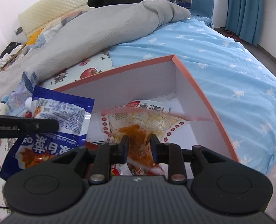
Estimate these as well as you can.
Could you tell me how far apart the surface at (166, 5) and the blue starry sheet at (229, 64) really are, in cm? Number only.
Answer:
47.6
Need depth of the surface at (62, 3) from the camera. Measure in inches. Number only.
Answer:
44.3
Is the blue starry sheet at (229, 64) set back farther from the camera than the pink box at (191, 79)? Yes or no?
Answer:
yes
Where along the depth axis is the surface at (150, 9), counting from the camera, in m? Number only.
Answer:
0.559
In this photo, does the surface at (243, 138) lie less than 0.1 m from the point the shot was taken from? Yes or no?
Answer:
no
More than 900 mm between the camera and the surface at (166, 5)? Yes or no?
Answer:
no
